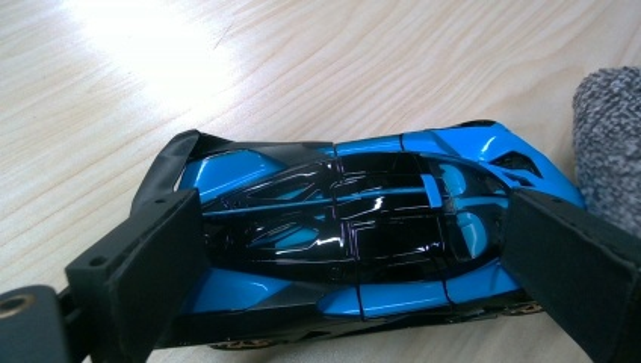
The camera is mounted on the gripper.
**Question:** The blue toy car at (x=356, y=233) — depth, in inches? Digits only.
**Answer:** 3.7

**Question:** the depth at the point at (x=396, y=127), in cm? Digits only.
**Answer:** 15.8

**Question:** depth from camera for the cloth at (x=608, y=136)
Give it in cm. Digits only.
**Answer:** 11.1

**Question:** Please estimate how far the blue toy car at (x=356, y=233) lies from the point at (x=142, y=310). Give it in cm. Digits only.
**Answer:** 5.6

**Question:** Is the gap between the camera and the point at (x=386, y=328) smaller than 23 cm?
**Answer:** yes

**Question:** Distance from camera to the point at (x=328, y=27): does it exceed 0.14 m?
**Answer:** yes

